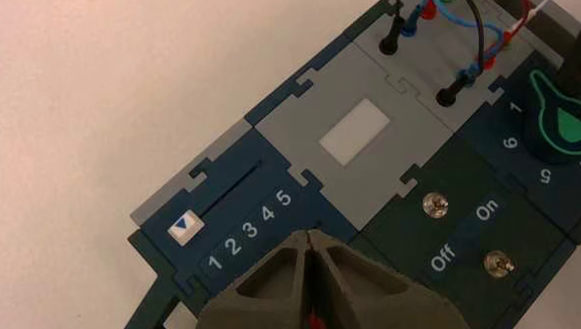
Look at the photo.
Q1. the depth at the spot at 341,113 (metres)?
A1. Approximately 0.305 m.

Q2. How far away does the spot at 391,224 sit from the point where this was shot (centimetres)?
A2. Roughly 28.4 cm from the viewpoint.

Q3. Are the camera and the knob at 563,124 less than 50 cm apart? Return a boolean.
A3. True

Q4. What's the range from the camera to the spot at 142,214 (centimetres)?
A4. Somewhere near 27.3 cm.

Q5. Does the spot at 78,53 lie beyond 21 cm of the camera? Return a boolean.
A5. True

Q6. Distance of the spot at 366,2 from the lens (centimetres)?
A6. Estimated at 43.6 cm.

